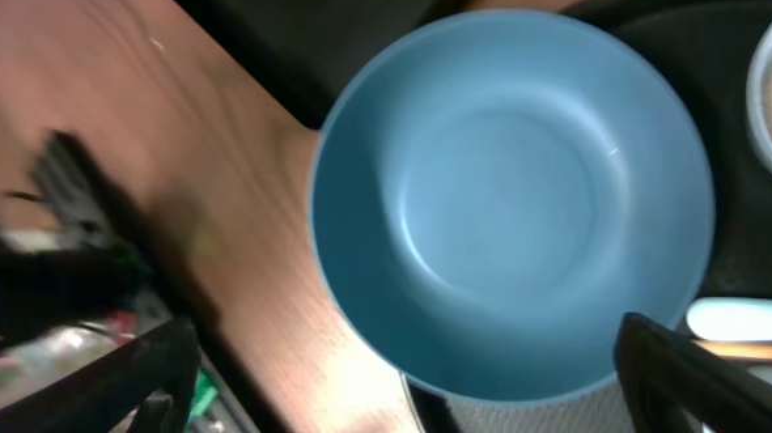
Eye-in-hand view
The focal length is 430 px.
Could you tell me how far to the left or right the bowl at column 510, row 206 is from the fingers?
65 mm right.
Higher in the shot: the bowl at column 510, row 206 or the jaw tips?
The bowl at column 510, row 206.
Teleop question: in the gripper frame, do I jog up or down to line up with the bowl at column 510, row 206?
Down.
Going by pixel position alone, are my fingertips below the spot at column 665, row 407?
No.
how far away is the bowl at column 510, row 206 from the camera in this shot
Around 270 mm.
